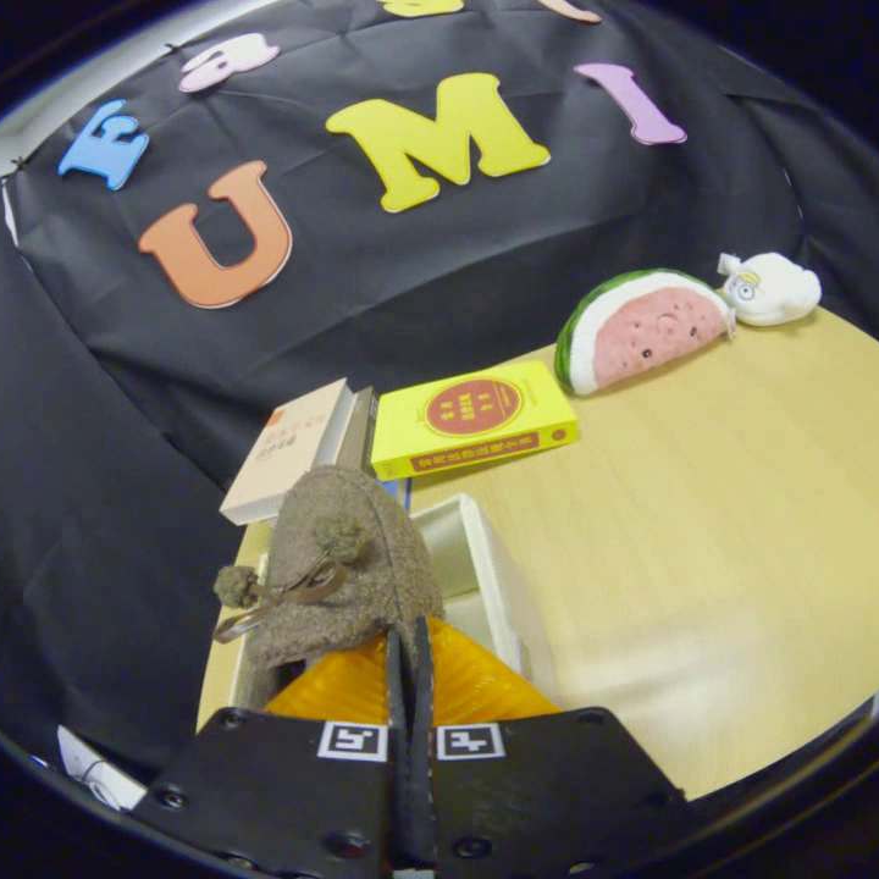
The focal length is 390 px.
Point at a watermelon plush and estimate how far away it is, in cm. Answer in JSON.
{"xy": [650, 315], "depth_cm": 45.8}
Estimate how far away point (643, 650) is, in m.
0.25
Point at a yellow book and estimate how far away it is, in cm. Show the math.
Position in the image: (481, 416)
Edges: (372, 441), (565, 397)
Size in pixels = √((565 - 372)² + (441 - 397)²) = 198 px
True size ≈ 27.3 cm
Distance = focal length × true size / size in pixels = 390 × 27.3 / 198 = 53.8 cm
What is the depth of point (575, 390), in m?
0.55
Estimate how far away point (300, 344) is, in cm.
76.8
